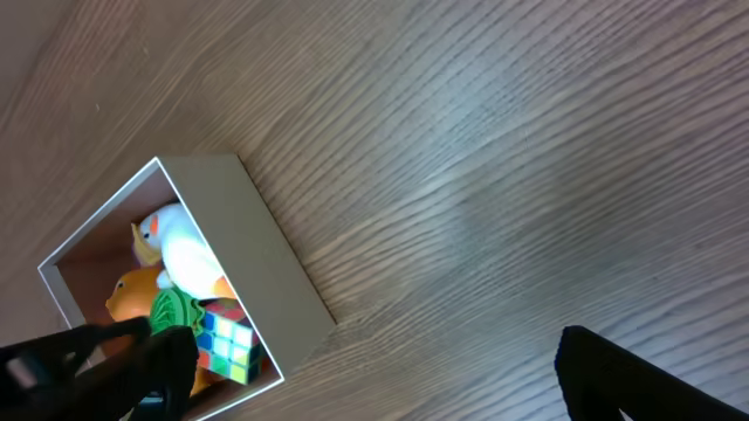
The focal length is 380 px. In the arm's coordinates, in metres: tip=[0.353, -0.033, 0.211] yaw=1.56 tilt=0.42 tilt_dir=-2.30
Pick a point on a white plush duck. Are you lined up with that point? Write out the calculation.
White plush duck: at (170, 241)
Spot straight below the gripper: (460, 212)
Gap right in the picture ≈ -0.228 m
Gap up in the picture ≈ -0.027 m
Picture right, in the arm's axes = (cos(yaw), sin(yaw)) = (cos(1.56), sin(1.56)) = (0.011, 1.000)
Picture up, in the arm's axes = (-sin(yaw), cos(yaw)) = (-1.000, 0.011)
Move = gap right * picture right + gap up * picture up = -0.228 * (0.011, 1.000) + (-0.027) * (-1.000, 0.011) = (0.024, -0.228) m
New position = tip + move = (0.353, -0.033) + (0.024, -0.228) = (0.377, -0.261) m
Length of the move = sqrt(0.024^2 + (-0.228)^2) = 0.229 m
Lined up (within 0.02 m)? 0.229 >= 0.02, so no
